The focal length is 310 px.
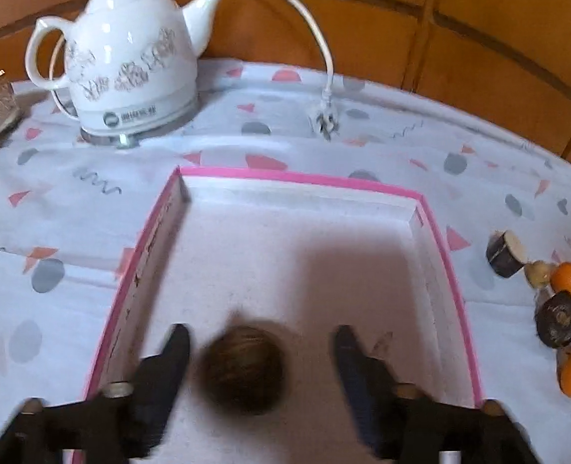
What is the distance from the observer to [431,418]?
6.2 cm

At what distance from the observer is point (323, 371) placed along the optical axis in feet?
0.499

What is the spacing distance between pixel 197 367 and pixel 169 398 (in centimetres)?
7.7

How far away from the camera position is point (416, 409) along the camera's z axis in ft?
0.217

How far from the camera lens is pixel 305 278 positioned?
191 mm

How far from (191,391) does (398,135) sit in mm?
348

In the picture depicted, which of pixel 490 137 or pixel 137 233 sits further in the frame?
pixel 490 137

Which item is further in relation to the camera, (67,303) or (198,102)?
(198,102)

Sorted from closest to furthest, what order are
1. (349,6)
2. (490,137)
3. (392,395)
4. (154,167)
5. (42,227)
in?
(392,395) → (42,227) → (154,167) → (349,6) → (490,137)

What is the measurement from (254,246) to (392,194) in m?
0.109

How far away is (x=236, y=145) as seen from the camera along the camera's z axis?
10.71 inches

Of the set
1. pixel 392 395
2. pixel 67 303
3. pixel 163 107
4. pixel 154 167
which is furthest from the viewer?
pixel 163 107

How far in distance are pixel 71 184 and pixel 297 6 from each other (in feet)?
0.941

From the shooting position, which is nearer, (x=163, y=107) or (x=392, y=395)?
(x=392, y=395)

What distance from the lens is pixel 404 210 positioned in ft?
0.733

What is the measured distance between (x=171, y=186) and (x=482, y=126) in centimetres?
46.9

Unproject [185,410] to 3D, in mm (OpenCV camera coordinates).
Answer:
(-49, 89, 128)

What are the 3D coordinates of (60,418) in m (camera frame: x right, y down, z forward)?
(-0.059, 0.049, 0.053)

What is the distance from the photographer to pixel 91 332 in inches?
5.93

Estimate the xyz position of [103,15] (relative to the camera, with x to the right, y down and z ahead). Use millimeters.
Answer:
(-166, -211, 200)

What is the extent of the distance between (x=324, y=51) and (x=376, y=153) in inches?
4.57

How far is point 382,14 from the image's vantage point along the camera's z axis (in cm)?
31.9

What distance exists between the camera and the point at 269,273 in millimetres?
191
